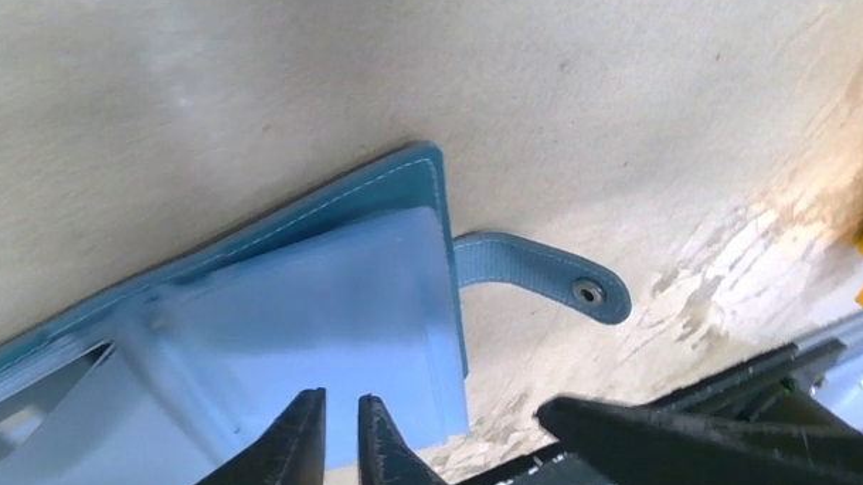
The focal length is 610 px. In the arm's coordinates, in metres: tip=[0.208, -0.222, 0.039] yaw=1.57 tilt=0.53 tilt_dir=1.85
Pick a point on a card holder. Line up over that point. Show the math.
Card holder: pixel (78, 426)
Spot straight below the gripper: (310, 359)
Offset right in the image: about -0.057 m
Offset up in the image: about -0.002 m
Image right, in the arm's axes = (cos(yaw), sin(yaw)) = (cos(1.57), sin(1.57)) = (0.001, 1.000)
Image up, in the arm's axes = (-sin(yaw), cos(yaw)) = (-1.000, 0.001)
Move = offset right * image right + offset up * image up = -0.057 * (0.001, 1.000) + (-0.002) * (-1.000, 0.001) = (0.002, -0.057) m
Target = tip + move = (0.208, -0.222) + (0.002, -0.057) = (0.210, -0.279) m
Distance to move = sqrt(0.002^2 + (-0.057)^2) = 0.057 m
Lined up to begin with (within 0.02 m)? 0.057 >= 0.02, so no
